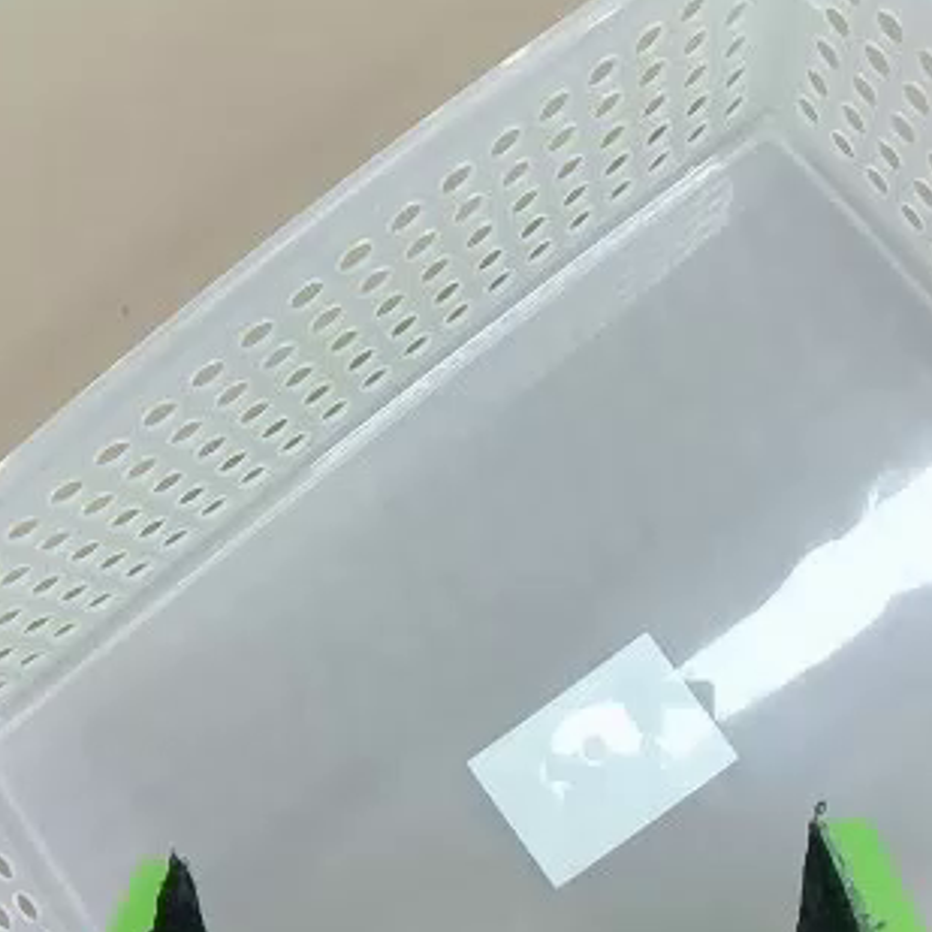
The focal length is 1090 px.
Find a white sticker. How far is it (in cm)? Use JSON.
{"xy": [625, 743], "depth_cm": 23.9}
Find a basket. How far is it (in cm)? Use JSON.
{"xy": [671, 462], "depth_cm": 24.6}
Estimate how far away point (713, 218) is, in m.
0.252
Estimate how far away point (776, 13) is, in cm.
21.1
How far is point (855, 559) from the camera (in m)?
0.237
